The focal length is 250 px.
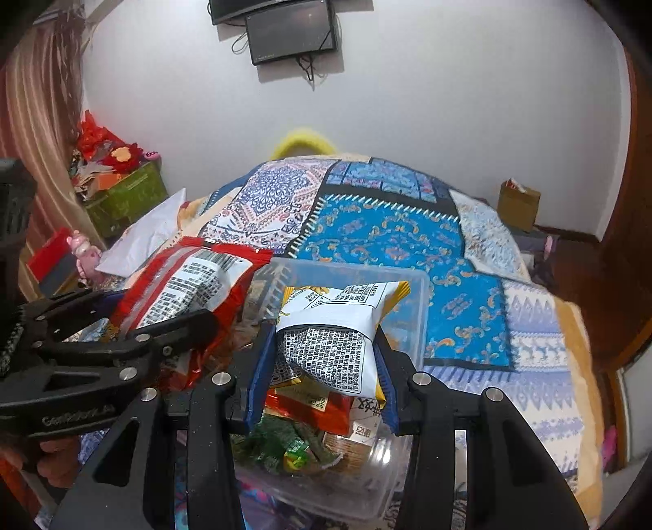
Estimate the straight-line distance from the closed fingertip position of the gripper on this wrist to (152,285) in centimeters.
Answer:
10.6

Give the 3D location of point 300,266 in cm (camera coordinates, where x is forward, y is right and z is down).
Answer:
(19.9, -1.4, -0.3)

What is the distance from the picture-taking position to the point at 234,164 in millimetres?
1291

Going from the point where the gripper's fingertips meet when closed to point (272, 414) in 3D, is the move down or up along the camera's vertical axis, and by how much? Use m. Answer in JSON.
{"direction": "down", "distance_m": 0.037}

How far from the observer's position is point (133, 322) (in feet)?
0.366

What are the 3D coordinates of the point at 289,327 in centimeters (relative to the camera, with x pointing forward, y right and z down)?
(10.7, -1.2, 2.4)

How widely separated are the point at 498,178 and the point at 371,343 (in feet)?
4.645

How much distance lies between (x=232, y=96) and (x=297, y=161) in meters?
0.934

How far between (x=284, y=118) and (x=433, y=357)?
4.073 ft

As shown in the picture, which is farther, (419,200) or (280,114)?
(280,114)

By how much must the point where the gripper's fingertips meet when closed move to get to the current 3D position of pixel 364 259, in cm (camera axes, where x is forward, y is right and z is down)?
(14.6, 4.9, -4.8)

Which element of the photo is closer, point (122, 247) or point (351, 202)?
point (351, 202)

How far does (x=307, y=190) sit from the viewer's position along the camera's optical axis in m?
0.398

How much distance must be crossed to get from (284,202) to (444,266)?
0.849ft

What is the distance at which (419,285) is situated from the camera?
160 mm

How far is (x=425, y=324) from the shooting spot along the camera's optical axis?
13.8 centimetres

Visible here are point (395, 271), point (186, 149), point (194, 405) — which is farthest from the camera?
point (186, 149)

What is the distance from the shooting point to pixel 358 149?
112.6 centimetres

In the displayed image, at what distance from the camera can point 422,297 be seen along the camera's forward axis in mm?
151

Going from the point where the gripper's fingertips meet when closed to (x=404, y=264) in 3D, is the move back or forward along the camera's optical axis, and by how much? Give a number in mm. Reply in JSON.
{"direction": "forward", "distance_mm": 131}

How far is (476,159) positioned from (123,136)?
7.308 feet

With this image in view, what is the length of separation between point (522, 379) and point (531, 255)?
1035 millimetres

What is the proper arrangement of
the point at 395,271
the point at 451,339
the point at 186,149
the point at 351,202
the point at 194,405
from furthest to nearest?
the point at 186,149, the point at 351,202, the point at 451,339, the point at 395,271, the point at 194,405

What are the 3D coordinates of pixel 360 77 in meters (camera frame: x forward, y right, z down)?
(0.876, 0.190, -0.867)

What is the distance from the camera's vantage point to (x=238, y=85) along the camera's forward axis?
974 millimetres

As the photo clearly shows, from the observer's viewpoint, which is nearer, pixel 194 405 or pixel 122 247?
pixel 194 405

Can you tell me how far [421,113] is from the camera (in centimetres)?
93.1
